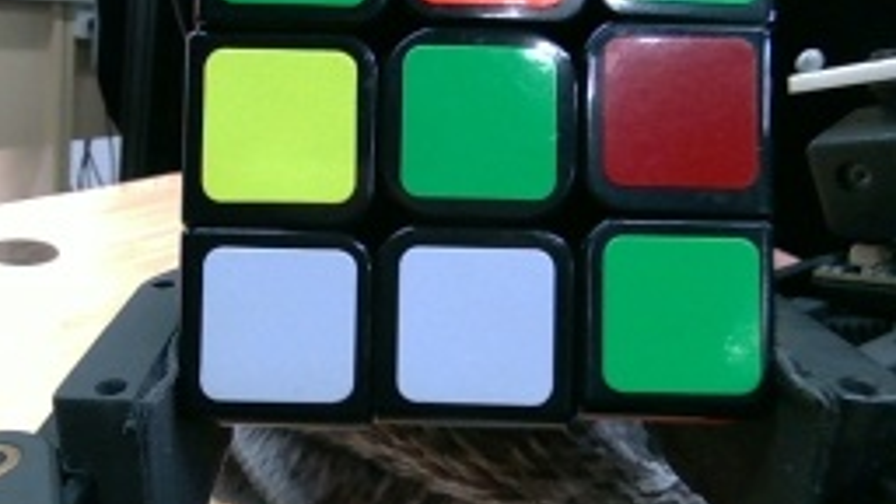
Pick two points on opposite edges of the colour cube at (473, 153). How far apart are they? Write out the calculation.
Real size ≈ 5.7 cm
Opposite edges: (187, 153), (764, 153)
Size in pixels = 764 - 187 = 577 px
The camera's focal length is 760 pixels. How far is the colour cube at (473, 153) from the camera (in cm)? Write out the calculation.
Distance = focal length · real size / size in pixels = 760 · 5.7 / 577 = 7.5 cm
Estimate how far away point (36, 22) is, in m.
1.788
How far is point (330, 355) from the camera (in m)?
0.074
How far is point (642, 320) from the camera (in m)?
0.074
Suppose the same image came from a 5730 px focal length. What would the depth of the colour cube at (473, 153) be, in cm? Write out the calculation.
Distance = focal length · real size / size in pixels = 5730 · 5.7 / 577 = 56.6 cm
